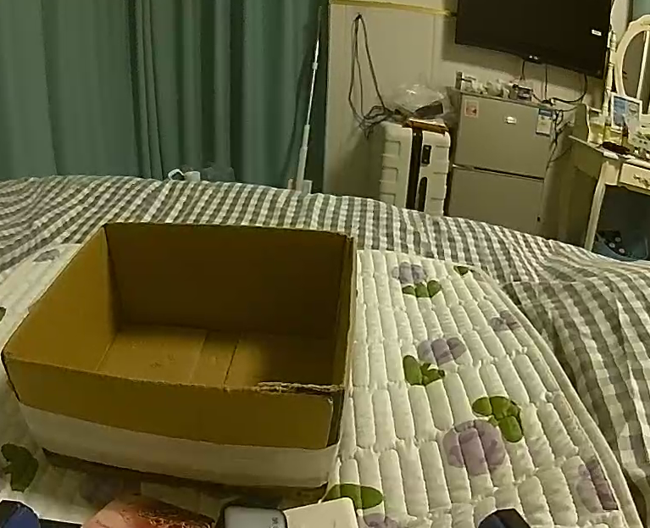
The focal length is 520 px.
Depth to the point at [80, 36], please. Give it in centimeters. The camera is 181.1 centimeters from the point at [80, 36].
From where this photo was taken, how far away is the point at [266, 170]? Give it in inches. Somewhere near 101.6 inches.
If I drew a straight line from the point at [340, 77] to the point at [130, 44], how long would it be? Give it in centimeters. It's about 102.3 centimeters.
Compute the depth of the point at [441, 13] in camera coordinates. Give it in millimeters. About 2177 millimeters.
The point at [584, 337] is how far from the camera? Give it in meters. Roughly 0.382 meters.
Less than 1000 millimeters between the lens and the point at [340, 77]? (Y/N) N
